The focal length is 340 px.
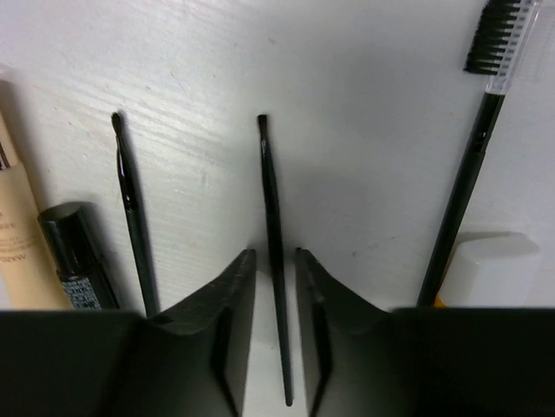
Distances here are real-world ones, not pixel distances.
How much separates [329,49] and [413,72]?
0.03 meters

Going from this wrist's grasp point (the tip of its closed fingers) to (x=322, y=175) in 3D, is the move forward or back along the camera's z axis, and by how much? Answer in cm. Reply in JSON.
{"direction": "back", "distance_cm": 1.8}

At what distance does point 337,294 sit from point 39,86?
0.12 metres

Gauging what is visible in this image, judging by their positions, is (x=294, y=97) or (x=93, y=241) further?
(x=93, y=241)

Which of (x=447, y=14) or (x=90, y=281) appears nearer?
(x=447, y=14)

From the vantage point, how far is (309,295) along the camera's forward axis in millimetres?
93

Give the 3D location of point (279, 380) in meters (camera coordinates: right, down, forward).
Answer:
(0.003, 0.096, 0.187)

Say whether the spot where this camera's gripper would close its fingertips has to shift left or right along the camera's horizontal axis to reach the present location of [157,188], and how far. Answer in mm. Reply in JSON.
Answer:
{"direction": "left", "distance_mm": 46}

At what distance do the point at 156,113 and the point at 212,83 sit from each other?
0.02 meters

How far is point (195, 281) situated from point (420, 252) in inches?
3.95

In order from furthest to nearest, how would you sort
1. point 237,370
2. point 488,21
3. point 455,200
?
point 455,200, point 488,21, point 237,370

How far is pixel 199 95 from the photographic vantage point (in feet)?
0.39

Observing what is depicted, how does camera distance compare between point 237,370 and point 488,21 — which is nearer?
point 237,370

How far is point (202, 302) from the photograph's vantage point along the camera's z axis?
85 millimetres

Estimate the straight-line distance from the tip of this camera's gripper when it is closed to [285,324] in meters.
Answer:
0.04

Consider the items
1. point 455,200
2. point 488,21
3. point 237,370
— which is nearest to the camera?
point 237,370

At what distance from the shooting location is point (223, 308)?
0.265 feet

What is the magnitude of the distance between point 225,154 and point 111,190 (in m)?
0.05

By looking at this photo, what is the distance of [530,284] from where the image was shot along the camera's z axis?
0.13 meters

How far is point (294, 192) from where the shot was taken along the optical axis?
0.14 m

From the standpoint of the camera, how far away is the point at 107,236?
14.6cm

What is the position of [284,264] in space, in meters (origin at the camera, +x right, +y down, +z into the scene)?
(0.004, 0.025, 0.151)

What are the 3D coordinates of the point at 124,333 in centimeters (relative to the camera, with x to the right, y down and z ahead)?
(-1.4, 1.2, 3.3)

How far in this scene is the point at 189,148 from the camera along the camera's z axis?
0.13m

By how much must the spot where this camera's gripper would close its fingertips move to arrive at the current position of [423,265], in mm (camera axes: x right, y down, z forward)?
(66, 5, 1)

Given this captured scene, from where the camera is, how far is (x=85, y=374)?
0.099 feet
